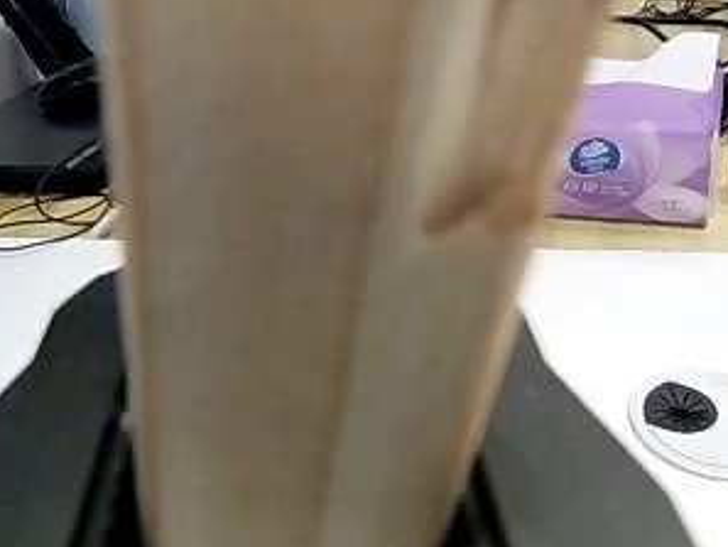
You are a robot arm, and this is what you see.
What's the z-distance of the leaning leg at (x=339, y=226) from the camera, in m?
approx. 0.050 meters

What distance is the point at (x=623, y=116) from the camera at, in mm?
approx. 430 millimeters

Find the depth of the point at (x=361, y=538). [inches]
approx. 2.5 inches

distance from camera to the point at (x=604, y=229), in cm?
approx. 44.3 centimeters

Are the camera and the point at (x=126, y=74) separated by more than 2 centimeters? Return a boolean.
true

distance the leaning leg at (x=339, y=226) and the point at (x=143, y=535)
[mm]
approx. 34 millimeters

